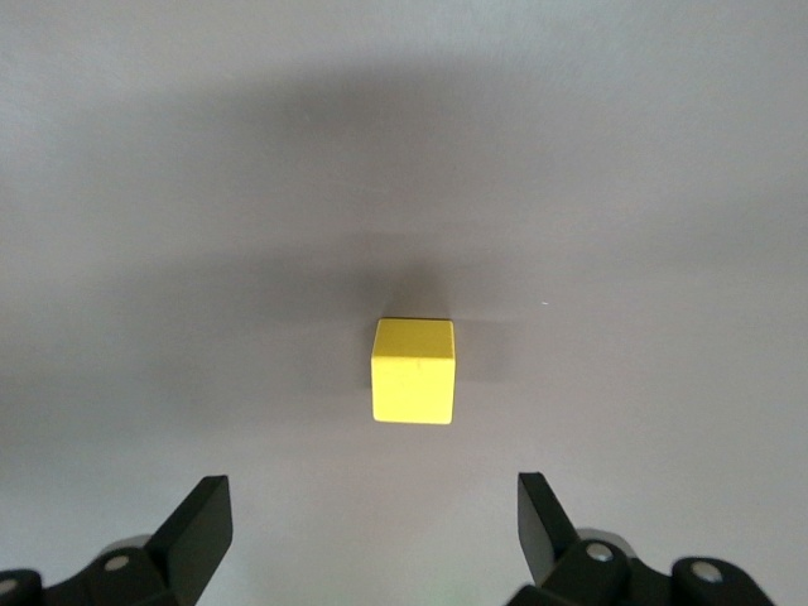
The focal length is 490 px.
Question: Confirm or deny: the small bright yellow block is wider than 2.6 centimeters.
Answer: yes

